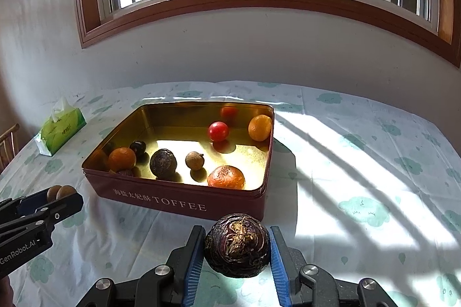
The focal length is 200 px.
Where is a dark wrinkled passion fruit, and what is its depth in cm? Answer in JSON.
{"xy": [237, 245], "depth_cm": 9.9}
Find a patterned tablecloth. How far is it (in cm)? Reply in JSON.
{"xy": [385, 187], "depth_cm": 22.6}
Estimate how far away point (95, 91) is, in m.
0.76
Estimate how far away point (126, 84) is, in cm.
70.9
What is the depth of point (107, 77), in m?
0.70
